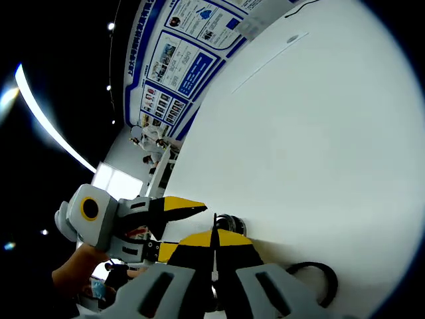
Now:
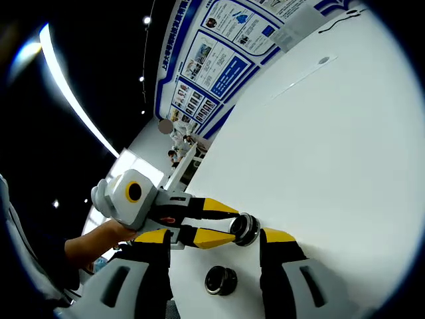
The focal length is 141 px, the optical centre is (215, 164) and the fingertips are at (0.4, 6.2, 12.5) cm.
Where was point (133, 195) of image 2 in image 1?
[90, 213]
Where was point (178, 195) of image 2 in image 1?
[138, 200]
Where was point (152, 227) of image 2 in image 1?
[118, 245]
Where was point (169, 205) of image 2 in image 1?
[131, 214]
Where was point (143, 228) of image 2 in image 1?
[110, 248]
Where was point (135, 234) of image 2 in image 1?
[106, 255]
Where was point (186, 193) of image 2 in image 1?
[146, 197]
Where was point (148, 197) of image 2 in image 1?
[107, 211]
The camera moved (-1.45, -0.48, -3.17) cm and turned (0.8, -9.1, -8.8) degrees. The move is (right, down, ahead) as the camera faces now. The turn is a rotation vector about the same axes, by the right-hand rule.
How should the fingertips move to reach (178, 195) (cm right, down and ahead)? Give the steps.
In image 1: (138, 200)
Lens distortion: too large to triangulate
Depth ≈ 20.1 cm
Right of the camera = (x - centre x) * depth / focal length = (178 - 215) * 20.1 / 141 = -5.3 cm
Down from the camera = (y - centre y) * depth / focal length = (195 - 164) * 20.1 / 141 = 4.4 cm
From the fingertips = (right, down, depth) - fingertips = (-5.3, 4.4, 20.1) - (0.4, 6.2, 12.5) = (-5.7, -1.8, 7.6) cm
Between the fingers? no
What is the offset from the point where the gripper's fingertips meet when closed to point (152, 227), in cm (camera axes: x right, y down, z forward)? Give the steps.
In image 1: (118, 245)
Lens distortion: too large to triangulate
Depth ≈ 16.2 cm
Right of the camera ≈ -8.4 cm
Down from the camera ≈ 8.5 cm
From the fingertips = (right, down, depth) - fingertips = (-8.4, 8.5, 16.2) - (0.4, 6.2, 12.5) = (-8.8, 2.3, 3.7) cm
Between the fingers? no
